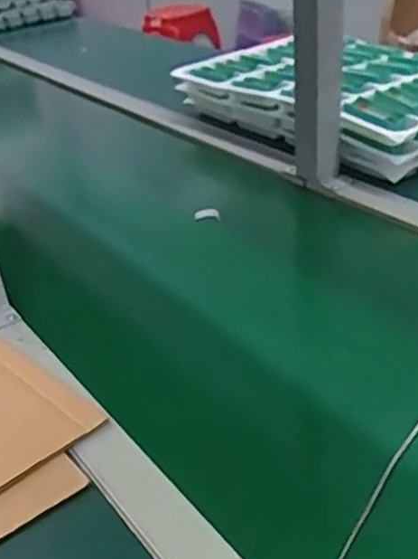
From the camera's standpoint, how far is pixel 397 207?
0.83 meters

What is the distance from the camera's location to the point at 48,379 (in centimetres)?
60.9

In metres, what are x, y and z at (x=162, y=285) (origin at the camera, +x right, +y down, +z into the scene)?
(-0.088, 0.012, 1.287)

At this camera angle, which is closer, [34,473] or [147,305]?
[34,473]

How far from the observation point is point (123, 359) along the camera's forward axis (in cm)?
126.3

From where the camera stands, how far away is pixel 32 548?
41.7 centimetres

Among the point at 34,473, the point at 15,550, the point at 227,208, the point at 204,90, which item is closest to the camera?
the point at 15,550

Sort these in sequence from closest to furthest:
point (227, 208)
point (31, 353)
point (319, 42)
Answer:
1. point (31, 353)
2. point (319, 42)
3. point (227, 208)

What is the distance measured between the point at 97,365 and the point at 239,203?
40.1 centimetres

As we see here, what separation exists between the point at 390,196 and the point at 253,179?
0.31 metres

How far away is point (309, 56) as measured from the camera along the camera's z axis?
0.78 meters

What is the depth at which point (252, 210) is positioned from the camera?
1129mm

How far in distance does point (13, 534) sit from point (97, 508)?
2.16 inches

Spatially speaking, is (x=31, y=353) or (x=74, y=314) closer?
(x=31, y=353)

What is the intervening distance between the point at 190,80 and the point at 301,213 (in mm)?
278

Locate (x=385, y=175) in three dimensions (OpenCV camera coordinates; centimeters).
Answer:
(20.5, -11.9, 81.1)

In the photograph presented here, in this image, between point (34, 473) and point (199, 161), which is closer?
point (34, 473)

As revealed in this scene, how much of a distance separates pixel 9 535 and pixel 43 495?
35 mm

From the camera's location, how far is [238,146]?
1092mm

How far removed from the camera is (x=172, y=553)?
522mm

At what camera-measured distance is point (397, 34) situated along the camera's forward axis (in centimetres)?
212.3

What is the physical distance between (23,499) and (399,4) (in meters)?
1.97

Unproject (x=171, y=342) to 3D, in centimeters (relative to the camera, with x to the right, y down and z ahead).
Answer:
(-7.0, 11.9, 128.4)
